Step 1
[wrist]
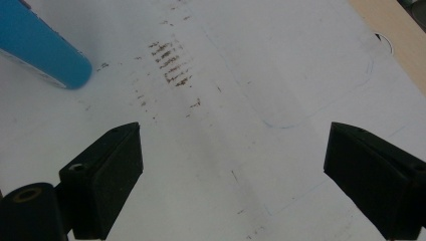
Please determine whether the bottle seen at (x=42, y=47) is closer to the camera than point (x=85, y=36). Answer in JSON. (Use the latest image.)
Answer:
{"answer": true}
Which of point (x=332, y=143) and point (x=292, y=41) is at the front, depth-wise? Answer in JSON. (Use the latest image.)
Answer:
{"answer": "point (x=332, y=143)"}
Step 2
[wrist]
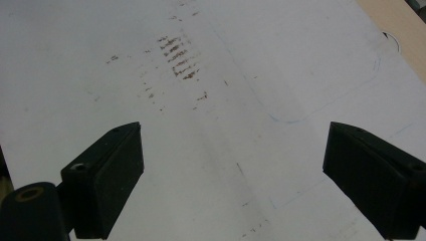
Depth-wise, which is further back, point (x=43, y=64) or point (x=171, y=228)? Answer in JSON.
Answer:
{"answer": "point (x=43, y=64)"}
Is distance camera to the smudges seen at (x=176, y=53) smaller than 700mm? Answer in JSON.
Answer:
{"answer": true}
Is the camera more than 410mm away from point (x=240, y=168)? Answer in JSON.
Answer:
{"answer": false}
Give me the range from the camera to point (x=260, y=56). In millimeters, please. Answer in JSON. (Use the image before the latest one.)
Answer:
{"answer_mm": 288}
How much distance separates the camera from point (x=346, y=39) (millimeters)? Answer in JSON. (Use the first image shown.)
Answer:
{"answer_mm": 296}
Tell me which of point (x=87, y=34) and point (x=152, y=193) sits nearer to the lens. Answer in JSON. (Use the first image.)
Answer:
{"answer": "point (x=152, y=193)"}
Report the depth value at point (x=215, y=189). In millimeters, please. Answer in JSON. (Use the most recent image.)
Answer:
{"answer_mm": 248}
